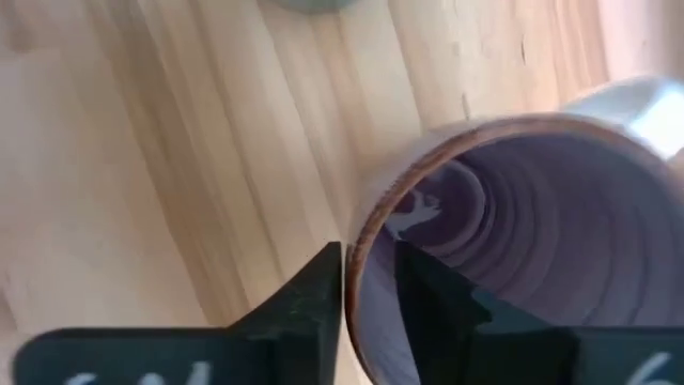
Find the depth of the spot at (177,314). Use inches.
Approx. 7.8in.
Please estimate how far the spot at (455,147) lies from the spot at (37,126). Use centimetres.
Approx. 20.9cm.
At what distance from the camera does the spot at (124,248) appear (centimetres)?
Approx. 18.9cm.
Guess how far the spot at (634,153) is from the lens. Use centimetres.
Approx. 7.4cm.
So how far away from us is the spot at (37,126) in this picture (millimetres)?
Approx. 176mm.
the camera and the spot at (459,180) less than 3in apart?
No.
